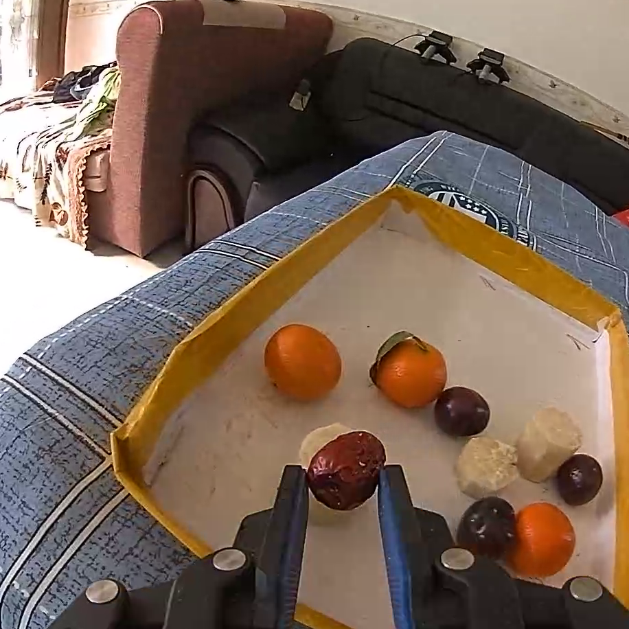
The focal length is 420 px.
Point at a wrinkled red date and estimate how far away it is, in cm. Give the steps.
Position in the image: (346, 467)
Opposite edges: (317, 500), (378, 439)
Apparent span = sqrt((378 - 317)**2 + (500 - 439)**2) = 86 px
True span ~ 2.6 cm
Depth = focal length * true span / apparent span = 420 * 2.6 / 86 = 12.7 cm
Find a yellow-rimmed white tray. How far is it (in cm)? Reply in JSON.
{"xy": [552, 269], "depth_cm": 32.3}
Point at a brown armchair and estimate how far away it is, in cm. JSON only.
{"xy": [209, 112], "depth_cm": 115.8}
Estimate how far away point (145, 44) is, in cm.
81.4
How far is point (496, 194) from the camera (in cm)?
50.2
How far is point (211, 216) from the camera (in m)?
1.32
